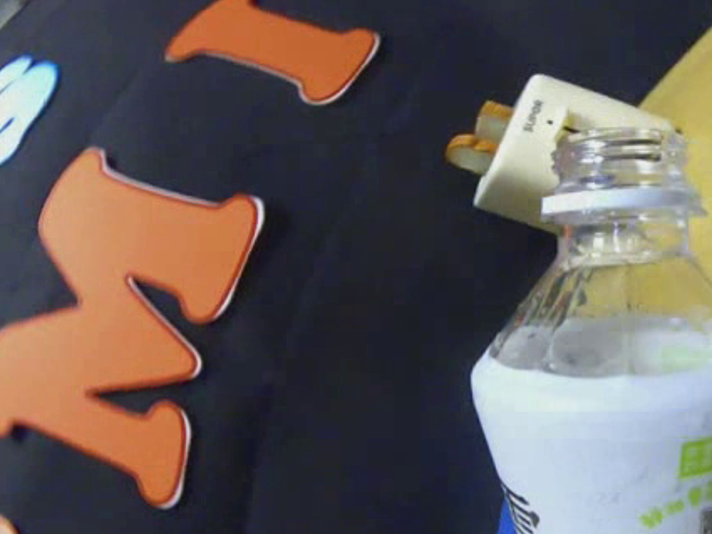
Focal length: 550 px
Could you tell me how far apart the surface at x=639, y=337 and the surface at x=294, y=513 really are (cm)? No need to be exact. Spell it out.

fifty-three centimetres

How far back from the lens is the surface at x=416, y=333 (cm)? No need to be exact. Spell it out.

fifty-nine centimetres

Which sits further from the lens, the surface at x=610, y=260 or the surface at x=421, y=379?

the surface at x=421, y=379

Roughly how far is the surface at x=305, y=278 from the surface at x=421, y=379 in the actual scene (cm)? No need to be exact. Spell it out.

eighteen centimetres

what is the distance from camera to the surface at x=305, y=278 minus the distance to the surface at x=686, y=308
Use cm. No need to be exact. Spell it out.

fifty-four centimetres

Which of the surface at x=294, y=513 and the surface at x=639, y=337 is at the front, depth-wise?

the surface at x=639, y=337

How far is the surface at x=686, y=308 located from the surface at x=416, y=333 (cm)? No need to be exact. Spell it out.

fifty-three centimetres

